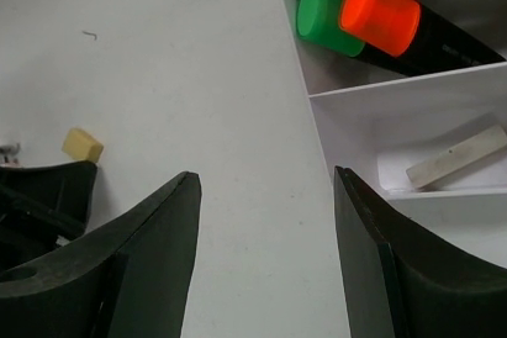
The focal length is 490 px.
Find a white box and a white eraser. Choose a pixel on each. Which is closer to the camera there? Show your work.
White box: pixel (381, 120), depth ≈ 28.5 cm
White eraser: pixel (494, 138), depth ≈ 24.5 cm
Depths: 24.5 < 28.5
Closer to the camera: white eraser
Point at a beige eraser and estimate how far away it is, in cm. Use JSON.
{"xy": [82, 147], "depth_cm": 40.4}
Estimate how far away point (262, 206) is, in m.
0.329
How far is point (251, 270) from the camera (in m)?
0.327
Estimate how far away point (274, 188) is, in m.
0.326
